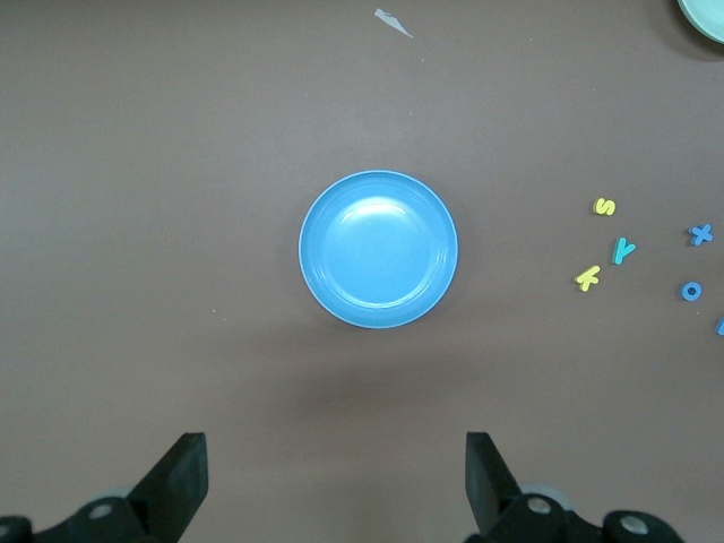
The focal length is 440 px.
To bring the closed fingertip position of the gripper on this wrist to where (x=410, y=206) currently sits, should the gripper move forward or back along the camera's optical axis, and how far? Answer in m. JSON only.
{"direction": "forward", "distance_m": 0.392}

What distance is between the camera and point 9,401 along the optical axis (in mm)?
593

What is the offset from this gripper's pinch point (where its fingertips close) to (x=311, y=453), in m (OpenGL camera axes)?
(-0.064, -0.182, -0.439)

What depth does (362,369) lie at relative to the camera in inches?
23.22

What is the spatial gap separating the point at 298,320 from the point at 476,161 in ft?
1.017

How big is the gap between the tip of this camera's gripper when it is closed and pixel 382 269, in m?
0.410

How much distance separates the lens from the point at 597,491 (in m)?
0.613

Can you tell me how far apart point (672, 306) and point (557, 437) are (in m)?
0.235

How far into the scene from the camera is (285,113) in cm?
54.8

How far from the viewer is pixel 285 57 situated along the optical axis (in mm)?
540

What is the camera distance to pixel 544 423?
1.970ft

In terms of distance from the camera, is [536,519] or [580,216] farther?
[580,216]

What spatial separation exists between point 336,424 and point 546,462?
298mm

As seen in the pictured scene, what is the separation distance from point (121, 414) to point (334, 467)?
0.988ft

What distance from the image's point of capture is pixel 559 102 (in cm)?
54.9

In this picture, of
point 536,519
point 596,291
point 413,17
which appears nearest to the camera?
point 536,519

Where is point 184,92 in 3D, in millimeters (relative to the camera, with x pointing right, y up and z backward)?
(-226, 230, -544)

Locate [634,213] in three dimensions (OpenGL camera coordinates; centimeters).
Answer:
(35.0, 8.2, -56.7)

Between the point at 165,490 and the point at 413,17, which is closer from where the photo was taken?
the point at 165,490

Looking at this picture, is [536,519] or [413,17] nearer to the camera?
[536,519]

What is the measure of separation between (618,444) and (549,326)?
0.199m

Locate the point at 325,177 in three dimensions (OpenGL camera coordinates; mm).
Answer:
(-51, 127, -559)

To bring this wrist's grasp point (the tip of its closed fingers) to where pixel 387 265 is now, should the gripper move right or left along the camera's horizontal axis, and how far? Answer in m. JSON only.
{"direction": "right", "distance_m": 0.039}

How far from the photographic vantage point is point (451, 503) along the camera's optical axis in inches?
24.17

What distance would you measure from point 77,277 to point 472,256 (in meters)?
0.519

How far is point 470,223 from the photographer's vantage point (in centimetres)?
56.7

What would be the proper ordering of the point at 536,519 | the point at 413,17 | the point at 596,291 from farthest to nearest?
the point at 596,291 → the point at 413,17 → the point at 536,519
